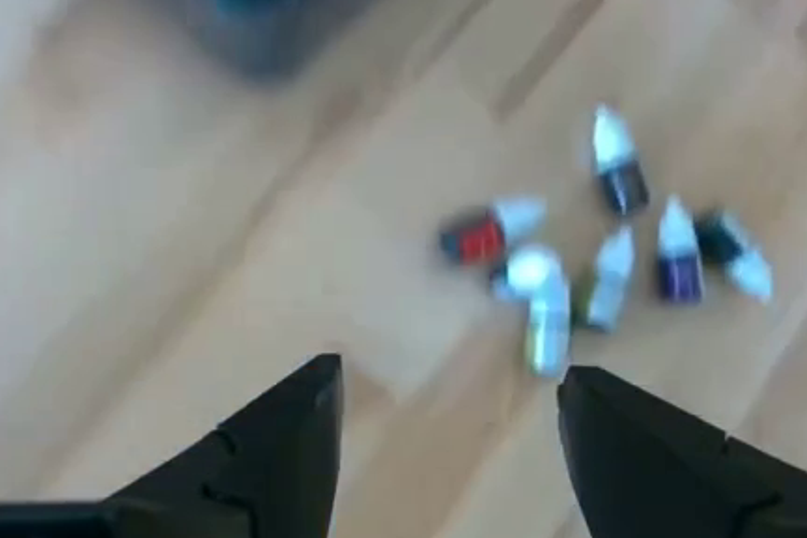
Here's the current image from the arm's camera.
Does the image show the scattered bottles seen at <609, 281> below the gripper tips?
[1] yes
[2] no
2

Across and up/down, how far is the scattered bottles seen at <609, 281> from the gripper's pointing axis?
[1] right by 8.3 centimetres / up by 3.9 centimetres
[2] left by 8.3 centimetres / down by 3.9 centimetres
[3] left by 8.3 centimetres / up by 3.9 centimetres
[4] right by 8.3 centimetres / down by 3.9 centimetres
4

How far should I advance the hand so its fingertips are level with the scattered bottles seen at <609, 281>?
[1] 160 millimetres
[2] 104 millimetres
1

